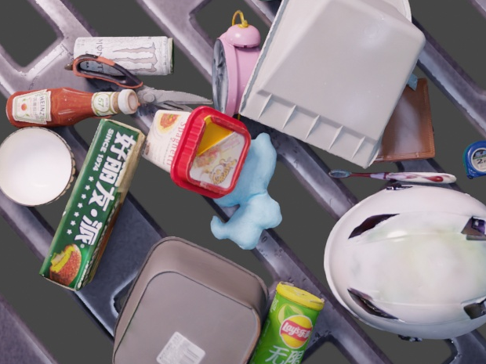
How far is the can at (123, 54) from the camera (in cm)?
108.0
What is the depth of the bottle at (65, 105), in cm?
104.3
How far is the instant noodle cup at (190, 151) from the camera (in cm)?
102.6
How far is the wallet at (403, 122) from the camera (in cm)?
107.1
